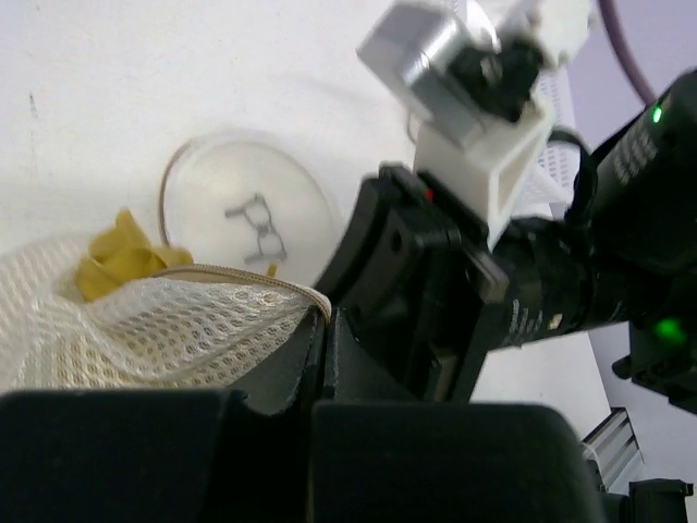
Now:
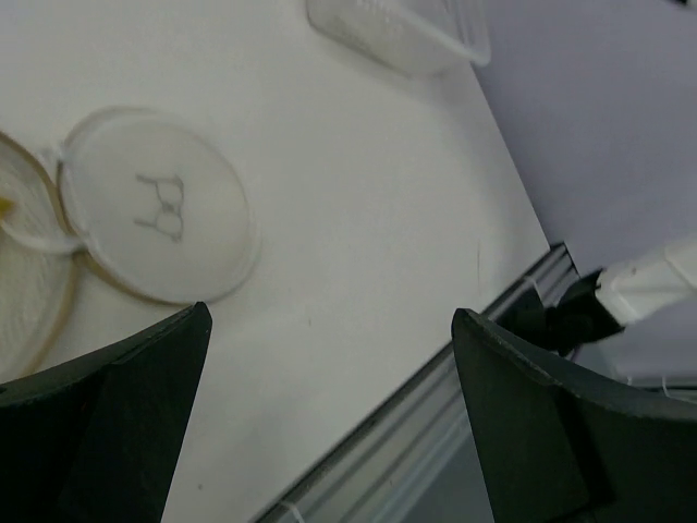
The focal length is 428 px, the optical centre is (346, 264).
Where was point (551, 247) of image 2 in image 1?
[612, 409]
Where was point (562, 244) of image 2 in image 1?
[623, 410]
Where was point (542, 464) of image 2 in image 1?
on the gripper
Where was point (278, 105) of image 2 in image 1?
hidden
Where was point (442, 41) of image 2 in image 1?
[543, 179]
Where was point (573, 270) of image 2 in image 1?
[633, 443]
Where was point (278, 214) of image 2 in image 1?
hidden
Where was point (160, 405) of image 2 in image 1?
on the gripper
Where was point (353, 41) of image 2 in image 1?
hidden
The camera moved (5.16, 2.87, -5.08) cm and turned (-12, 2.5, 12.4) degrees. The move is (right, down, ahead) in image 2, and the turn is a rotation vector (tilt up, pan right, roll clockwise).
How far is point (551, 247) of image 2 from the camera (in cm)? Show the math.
Same point in image 1: (612, 409)
Lens distortion: small
With the camera's turn undone = (612, 409) rotated by (12, -2.5, -12.4) degrees = (593, 259)
Shift in x = 593 - 551 = 42 px
Pixels from centre = 593 - 346 = 247 px
Depth = (focal length * move right - pixels from centre * move ahead) / shift = (428 * 5.16 - 247 * (-5.08)) / 42 = (2208.48 - (-1254.76)) / 42 = 3463.24 / 42 = 82.5 cm
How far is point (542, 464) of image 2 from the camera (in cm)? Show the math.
Same point in image 1: it moves with the camera, so can't triangulate
Depth ~ 8.2 cm
